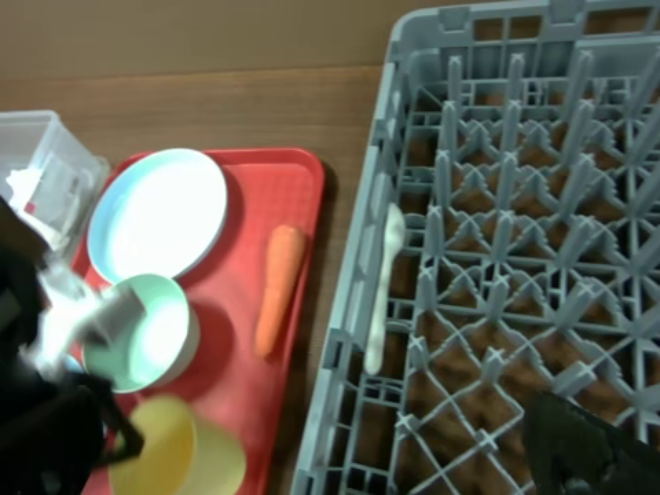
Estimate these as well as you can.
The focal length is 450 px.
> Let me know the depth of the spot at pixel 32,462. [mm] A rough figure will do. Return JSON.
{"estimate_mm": 71}
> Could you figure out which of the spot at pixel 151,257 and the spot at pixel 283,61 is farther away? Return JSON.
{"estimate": "spot at pixel 283,61"}
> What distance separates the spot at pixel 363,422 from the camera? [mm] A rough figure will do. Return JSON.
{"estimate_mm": 377}
